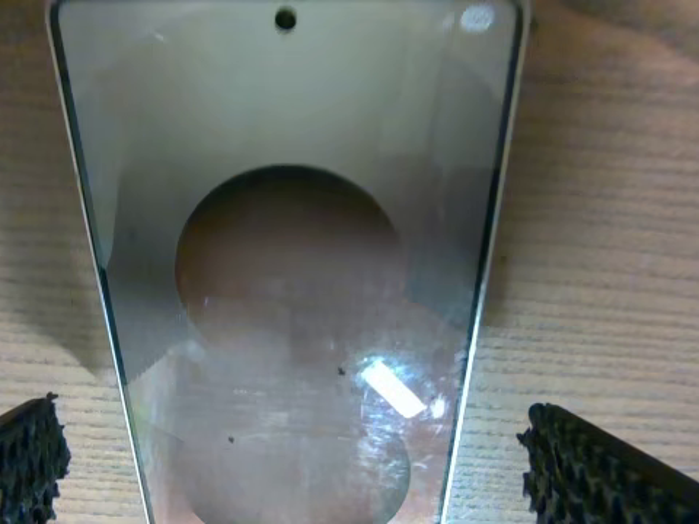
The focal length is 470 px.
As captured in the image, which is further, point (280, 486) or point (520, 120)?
point (280, 486)

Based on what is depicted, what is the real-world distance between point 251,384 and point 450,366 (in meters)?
0.05

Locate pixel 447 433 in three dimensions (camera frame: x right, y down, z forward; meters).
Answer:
(0.025, 0.044, 0.125)

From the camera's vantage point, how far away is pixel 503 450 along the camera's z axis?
131 millimetres

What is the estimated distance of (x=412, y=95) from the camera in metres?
0.09

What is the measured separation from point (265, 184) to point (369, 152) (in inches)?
0.83

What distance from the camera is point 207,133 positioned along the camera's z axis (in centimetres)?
8.7

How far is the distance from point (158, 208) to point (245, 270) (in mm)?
22

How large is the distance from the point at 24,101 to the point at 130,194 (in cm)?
2.6

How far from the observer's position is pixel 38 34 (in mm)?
80

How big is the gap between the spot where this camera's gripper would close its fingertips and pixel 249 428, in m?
0.03

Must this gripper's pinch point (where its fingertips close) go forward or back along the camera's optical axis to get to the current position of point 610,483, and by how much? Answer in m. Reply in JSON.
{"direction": "back", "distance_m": 0.018}

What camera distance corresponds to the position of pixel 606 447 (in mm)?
79

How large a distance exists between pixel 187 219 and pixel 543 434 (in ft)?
0.27

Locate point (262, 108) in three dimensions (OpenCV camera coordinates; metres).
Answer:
(-0.016, -0.028, 0.087)

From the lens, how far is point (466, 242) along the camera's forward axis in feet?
0.34

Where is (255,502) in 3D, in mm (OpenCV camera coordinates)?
(-26, 66, 127)

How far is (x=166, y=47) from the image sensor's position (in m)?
0.08

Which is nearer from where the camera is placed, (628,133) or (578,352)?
(628,133)

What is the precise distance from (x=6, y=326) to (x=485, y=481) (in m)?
0.13

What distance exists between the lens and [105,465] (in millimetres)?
120

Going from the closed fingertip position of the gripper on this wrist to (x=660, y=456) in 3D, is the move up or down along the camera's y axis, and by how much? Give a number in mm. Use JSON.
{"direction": "down", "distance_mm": 20}

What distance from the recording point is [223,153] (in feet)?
0.29

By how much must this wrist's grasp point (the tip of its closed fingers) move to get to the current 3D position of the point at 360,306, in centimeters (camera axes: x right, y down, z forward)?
(1.2, -2.4, 1.1)
